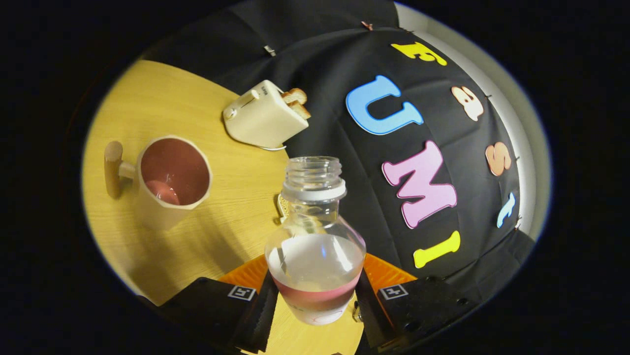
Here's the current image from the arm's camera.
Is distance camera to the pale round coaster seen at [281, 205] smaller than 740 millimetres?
Yes.

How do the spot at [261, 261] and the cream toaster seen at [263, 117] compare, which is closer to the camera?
The spot at [261, 261].

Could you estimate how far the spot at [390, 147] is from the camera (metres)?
0.616 metres.

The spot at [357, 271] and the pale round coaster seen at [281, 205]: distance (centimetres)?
33.6 centimetres.

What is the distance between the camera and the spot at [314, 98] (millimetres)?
661 millimetres.

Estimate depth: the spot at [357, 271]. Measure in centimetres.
8.5 centimetres.

